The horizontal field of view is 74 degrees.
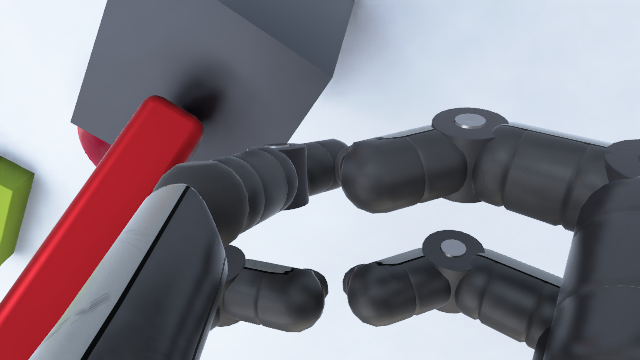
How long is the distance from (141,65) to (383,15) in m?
0.206

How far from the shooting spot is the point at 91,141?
1.268 feet

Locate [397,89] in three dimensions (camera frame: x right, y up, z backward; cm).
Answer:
(6.5, 7.6, -35.5)

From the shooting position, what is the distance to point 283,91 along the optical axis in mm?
178

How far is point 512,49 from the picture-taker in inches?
12.85

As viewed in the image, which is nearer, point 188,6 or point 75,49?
point 188,6

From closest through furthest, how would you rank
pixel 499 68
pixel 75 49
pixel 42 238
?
pixel 499 68, pixel 75 49, pixel 42 238

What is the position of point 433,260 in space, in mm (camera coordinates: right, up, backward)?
(29, -21, -109)

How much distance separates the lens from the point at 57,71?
38.7 centimetres

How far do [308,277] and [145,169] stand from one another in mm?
83

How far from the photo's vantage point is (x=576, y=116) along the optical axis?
0.349 meters

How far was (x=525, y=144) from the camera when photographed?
82 mm

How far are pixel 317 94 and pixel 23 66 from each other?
35.1cm

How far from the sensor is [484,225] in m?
0.421

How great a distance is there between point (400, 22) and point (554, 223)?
0.276 metres

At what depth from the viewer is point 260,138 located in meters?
0.192

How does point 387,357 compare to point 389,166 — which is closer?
point 389,166

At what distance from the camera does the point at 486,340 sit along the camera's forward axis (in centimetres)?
51.5

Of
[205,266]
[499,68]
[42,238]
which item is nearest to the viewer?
[205,266]

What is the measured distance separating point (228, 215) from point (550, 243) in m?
0.427

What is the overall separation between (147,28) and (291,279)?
124 mm

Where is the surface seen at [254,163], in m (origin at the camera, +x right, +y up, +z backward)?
(-0.015, 0.004, -0.095)

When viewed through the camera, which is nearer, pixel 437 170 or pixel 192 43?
pixel 437 170
